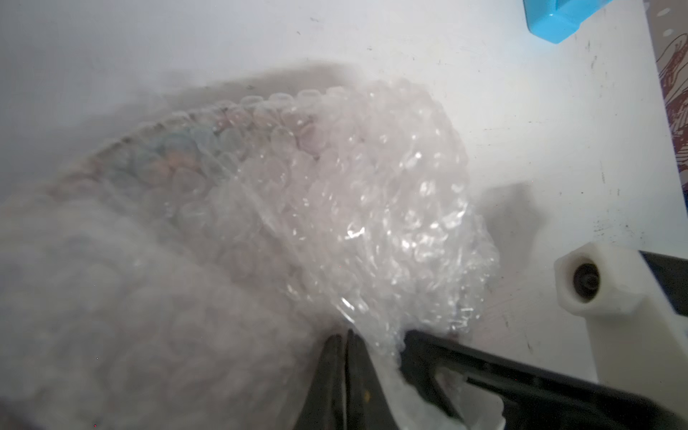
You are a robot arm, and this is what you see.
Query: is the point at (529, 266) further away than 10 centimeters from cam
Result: Yes.
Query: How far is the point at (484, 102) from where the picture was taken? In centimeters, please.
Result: 17.0 centimeters.
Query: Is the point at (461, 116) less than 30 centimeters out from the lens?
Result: Yes.
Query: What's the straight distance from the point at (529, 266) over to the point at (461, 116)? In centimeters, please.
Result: 11.5 centimeters.
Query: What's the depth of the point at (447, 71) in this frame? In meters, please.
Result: 0.156 meters.
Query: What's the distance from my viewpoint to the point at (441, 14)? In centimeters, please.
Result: 15.9 centimeters.
